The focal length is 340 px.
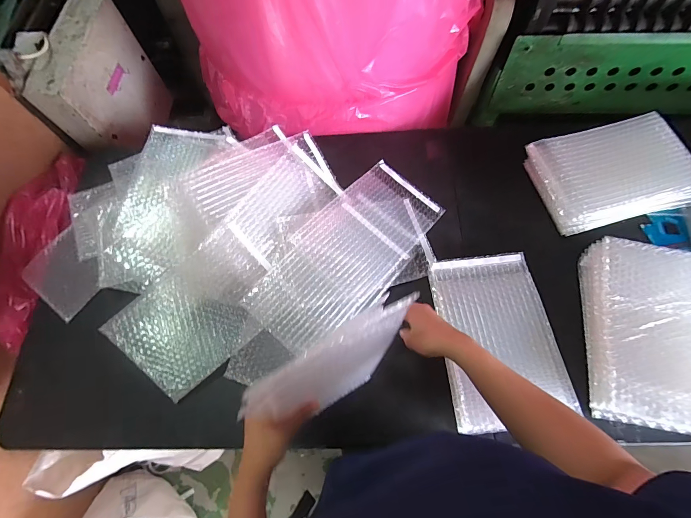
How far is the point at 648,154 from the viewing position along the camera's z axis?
2.211 feet

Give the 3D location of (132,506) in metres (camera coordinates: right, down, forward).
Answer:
(-0.680, 0.789, 1.075)

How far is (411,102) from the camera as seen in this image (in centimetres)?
81.7

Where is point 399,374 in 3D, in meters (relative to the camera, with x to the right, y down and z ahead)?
(0.098, 0.210, 0.615)

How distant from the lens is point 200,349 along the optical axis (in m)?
0.617

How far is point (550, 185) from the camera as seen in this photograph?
2.196 ft

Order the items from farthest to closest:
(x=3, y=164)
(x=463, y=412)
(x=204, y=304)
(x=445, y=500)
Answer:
(x=3, y=164), (x=204, y=304), (x=463, y=412), (x=445, y=500)

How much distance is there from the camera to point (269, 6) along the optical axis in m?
0.564

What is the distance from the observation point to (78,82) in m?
0.789

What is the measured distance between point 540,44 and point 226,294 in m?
0.863

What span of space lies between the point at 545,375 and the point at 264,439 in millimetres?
462

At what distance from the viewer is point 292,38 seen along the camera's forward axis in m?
0.604

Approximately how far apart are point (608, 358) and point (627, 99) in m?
0.716

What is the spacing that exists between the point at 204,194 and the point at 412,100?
536 millimetres

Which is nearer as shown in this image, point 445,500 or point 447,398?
point 445,500

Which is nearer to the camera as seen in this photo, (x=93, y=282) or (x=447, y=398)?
(x=447, y=398)

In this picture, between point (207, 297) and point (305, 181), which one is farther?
point (305, 181)

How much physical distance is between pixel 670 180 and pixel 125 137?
130.1cm

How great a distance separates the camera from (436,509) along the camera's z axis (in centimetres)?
27.5

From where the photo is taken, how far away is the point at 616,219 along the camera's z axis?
0.678m

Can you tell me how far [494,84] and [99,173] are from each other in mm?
1062

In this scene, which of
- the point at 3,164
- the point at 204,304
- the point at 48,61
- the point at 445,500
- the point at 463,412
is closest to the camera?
the point at 445,500

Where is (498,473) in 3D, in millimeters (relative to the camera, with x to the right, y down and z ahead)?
(118, 166, 261)
